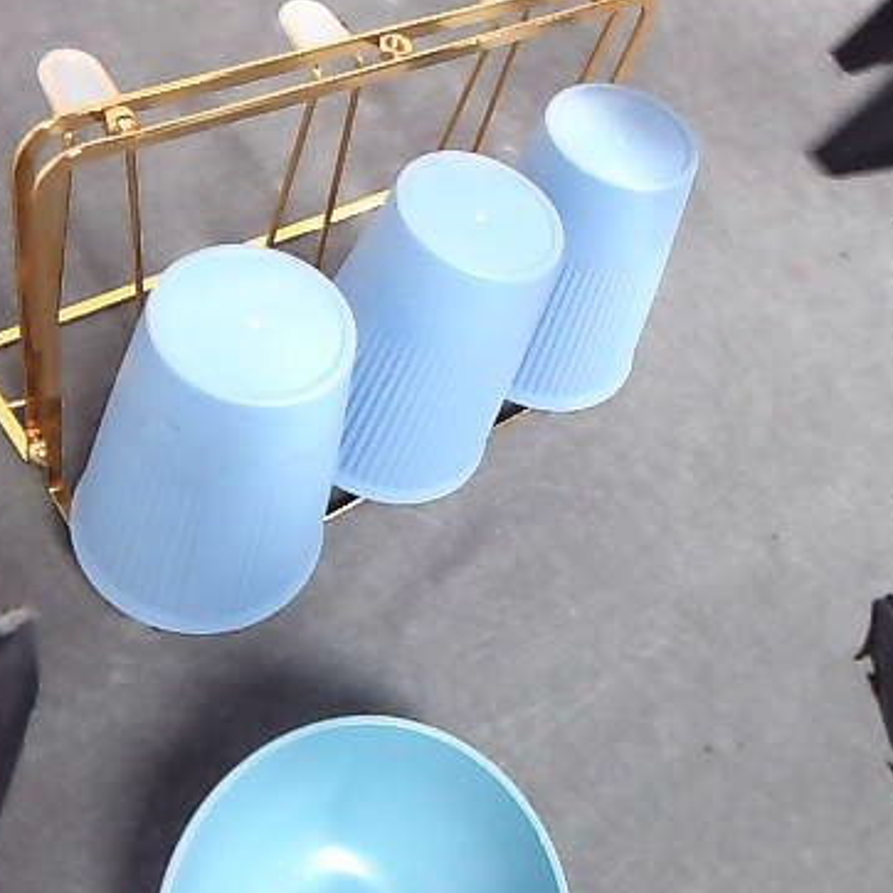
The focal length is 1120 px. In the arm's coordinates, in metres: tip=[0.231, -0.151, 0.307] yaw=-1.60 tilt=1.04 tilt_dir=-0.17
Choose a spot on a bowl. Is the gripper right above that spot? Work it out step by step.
Bowl: pixel (366, 849)
Spot straight below the gripper: below the picture
Gap right in the picture ~ 0.033 m
Gap up in the picture ~ 0.052 m
Picture right, in the arm's axes = (cos(yaw), sin(yaw)) = (cos(-1.60), sin(-1.60)) = (-0.029, -1.000)
Picture up, in the arm's axes = (-sin(yaw), cos(yaw)) = (1.000, -0.029)
Move = gap right * picture right + gap up * picture up = 0.033 * (-0.029, -1.000) + 0.052 * (1.000, -0.029) = (0.051, -0.035) m
Target = tip + move = (0.231, -0.151) + (0.051, -0.035) = (0.282, -0.186) m
Length of the move = sqrt(0.051**2 + (-0.035)**2) = 0.062 m
Lined up (within 0.02 m)? 0.062 >= 0.02, so no
